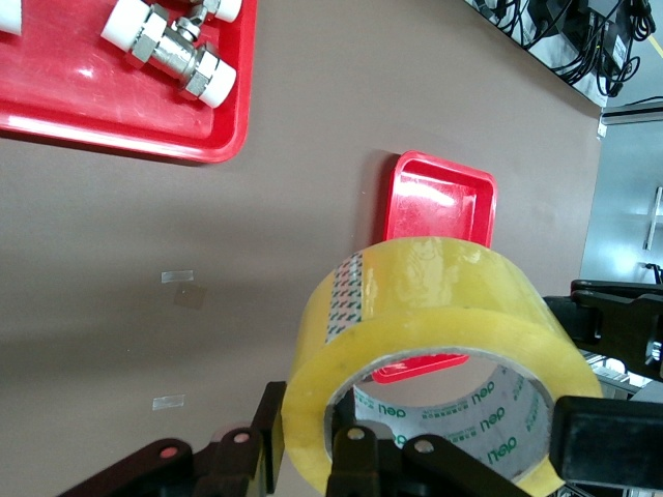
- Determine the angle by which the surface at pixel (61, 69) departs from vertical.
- Approx. 89 deg
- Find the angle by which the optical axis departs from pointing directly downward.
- Approx. 40 deg
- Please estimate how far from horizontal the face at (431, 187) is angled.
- Approx. 1 deg
